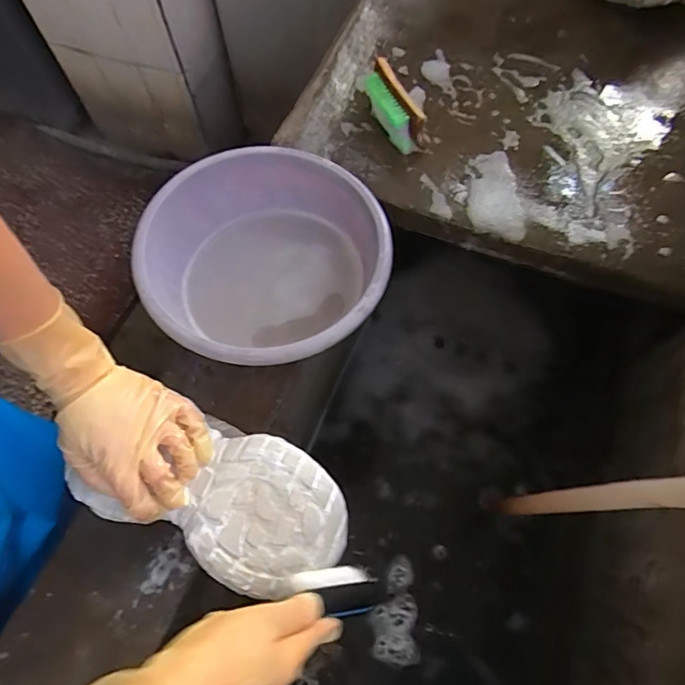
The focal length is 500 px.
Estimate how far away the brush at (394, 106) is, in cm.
62.1
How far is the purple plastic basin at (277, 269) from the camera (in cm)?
55.4
